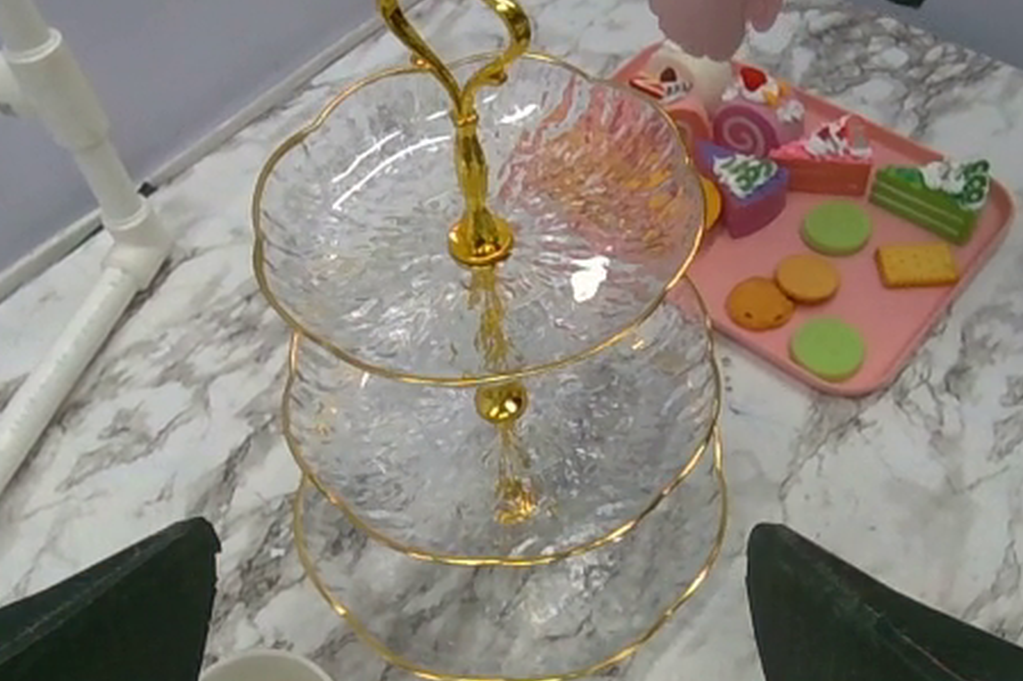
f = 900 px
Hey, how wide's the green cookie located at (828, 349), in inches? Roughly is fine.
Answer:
2
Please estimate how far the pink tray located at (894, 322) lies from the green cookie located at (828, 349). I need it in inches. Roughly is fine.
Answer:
2
